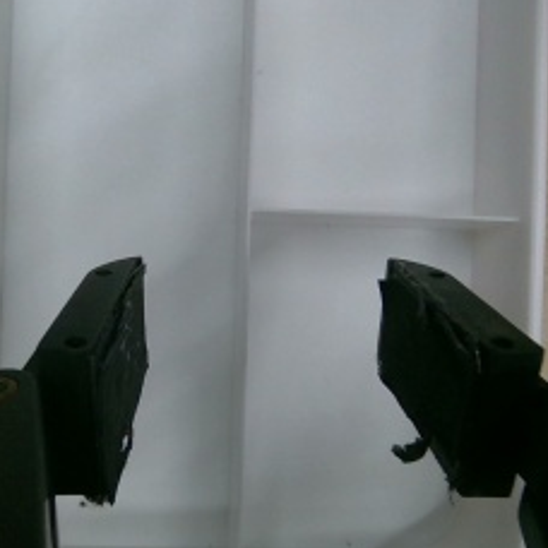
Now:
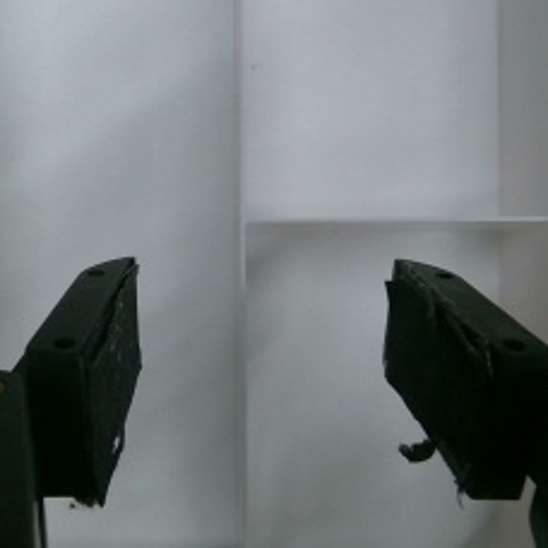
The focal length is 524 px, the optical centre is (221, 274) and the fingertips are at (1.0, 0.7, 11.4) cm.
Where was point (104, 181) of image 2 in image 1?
[117, 169]
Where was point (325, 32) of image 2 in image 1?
[326, 40]
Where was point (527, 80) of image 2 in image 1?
[501, 95]
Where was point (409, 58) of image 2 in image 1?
[399, 68]
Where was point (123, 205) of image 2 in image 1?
[135, 192]
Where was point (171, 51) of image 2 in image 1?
[185, 50]
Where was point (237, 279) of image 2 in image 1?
[241, 269]
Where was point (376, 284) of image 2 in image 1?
[367, 280]
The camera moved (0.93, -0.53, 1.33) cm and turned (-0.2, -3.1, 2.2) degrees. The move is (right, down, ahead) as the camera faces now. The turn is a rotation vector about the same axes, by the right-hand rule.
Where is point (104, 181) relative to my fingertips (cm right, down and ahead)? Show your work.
Match in image 1: (117, 169)
Lens distortion: small
Corrected for the turn = (117, 169) rotated by (0.2, 3.1, -2.2) degrees = (142, 172)
Shift in x = 142 - 104 = 38 px
Pixels from centre = 142 - 221 = -79 px
Depth = (focal length · move right - pixels from centre · move ahead) / shift = (524 · 0.93 - (-79) · 1.33) / 38 = (487.32 - (-105.07)) / 38 = 592.39 / 38 = 15.6 cm
Right of the camera = (x - centre x) · depth / focal length = (104 - 221) · 15.6 / 524 = -3.5 cm
Down from the camera = (y - centre y) · depth / focal length = (181 - 274) · 15.6 / 524 = -2.8 cm
Offset = (right, down, depth) - fingertips = (-3.5, -2.8, 15.6) - (1.0, 0.7, 11.4) = (-4.5, -3.5, 4.2) cm
Between the fingers? no
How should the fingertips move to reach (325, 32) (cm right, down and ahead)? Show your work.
Match in image 1: (326, 40)
Lens distortion: small
Corrected for the turn = (326, 40) rotated by (0.2, 3.1, -2.2) degrees = (347, 31)
Shift in x = 347 - 325 = 22 px
Pixels from centre = 347 - 221 = 126 px
Depth = (focal length · move right - pixels from centre · move ahead) / shift = (524 · 0.93 - 126 · 1.33) / 22 = (487.32 - 167.58) / 22 = 319.74 / 22 = 14.5 cm
Right of the camera = (x - centre x) · depth / focal length = (325 - 221) · 14.5 / 524 = 2.9 cm
Down from the camera = (y - centre y) · depth / focal length = (32 - 274) · 14.5 / 524 = -6.7 cm
Offset = (right, down, depth) - fingertips = (2.9, -6.7, 14.5) - (1.0, 0.7, 11.4) = (1.9, -7.4, 3.1) cm
Between the fingers? no
